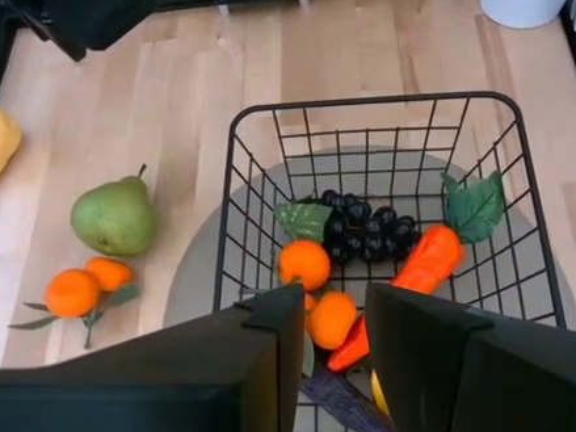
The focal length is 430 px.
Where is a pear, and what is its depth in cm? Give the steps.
Pixel: (113, 217)
Endpoints: (79, 237), (150, 206)
Span in the image = √((150 − 79)² + (237 − 206)²) = 77 px
True span ≈ 7.5 cm
Distance from the camera = focal length × true span / span in the image = 430 × 7.5 / 77 = 41.9 cm
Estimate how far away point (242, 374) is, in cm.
4.3
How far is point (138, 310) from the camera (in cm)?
42.7
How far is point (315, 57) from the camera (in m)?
0.522
